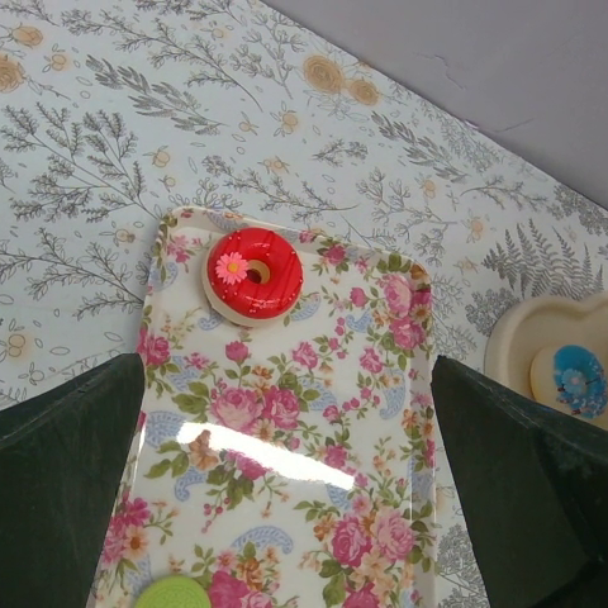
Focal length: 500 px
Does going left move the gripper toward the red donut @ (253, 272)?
Yes.
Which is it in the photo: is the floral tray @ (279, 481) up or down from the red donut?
down
